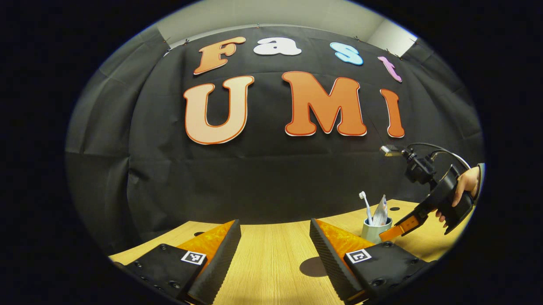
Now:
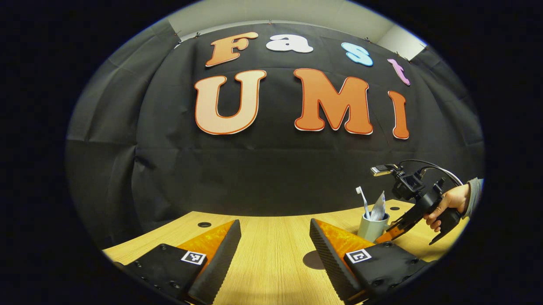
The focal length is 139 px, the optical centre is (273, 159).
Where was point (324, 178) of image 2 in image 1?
[319, 183]
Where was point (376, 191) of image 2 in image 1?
[374, 192]
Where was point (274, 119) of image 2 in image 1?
[264, 125]
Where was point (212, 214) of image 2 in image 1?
[209, 224]
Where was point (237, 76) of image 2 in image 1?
[225, 83]
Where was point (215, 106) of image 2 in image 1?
[205, 115]
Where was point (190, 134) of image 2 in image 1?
[182, 145]
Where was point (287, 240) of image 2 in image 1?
[284, 249]
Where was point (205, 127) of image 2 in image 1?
[196, 137]
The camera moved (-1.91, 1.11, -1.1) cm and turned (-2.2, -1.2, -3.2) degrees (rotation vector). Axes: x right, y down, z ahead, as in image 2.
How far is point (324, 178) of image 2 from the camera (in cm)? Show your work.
Match in image 1: (319, 183)
Lens distortion: small
Corrected for the turn = (319, 183) rotated by (2.2, 1.2, 3.2) degrees = (321, 180)
Shift in x = 321 - 324 = -3 px, too small to triangulate
Estimated depth ≈ 54.8 cm
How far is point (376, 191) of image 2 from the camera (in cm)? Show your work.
Match in image 1: (374, 192)
Lens distortion: too large to triangulate
Estimated depth ≈ 54.3 cm
